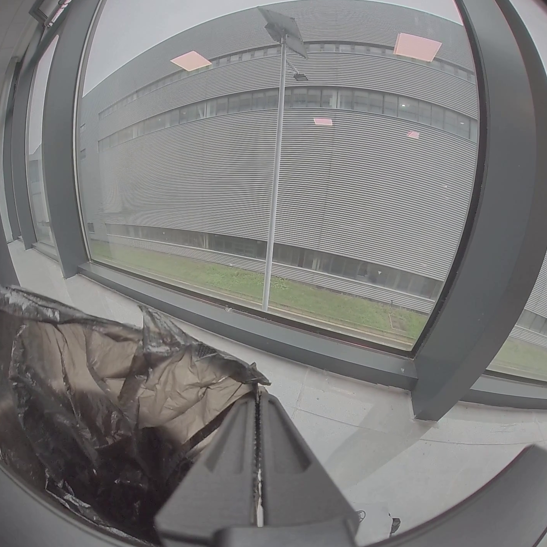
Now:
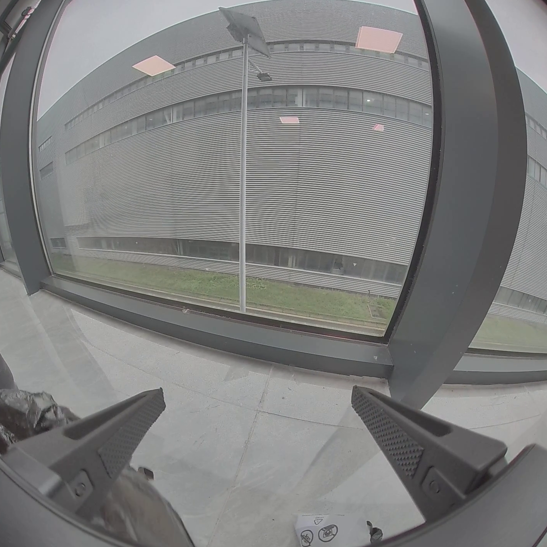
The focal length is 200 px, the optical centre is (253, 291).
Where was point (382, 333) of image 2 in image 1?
[409, 347]
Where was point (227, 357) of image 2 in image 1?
[268, 356]
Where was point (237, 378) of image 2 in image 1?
[278, 377]
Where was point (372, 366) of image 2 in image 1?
[398, 378]
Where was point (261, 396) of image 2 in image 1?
[300, 395]
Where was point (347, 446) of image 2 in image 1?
[372, 446]
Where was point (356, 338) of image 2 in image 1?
[387, 350]
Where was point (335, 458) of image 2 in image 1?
[361, 455]
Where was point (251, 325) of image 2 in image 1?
[292, 329]
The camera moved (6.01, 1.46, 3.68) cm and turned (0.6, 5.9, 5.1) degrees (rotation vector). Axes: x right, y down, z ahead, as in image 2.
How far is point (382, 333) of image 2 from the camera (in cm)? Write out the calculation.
Match in image 1: (409, 347)
Lens distortion: too large to triangulate
Estimated depth: about 39.2 cm
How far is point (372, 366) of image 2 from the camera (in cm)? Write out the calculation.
Match in image 1: (398, 378)
Lens distortion: too large to triangulate
Estimated depth: about 34.7 cm
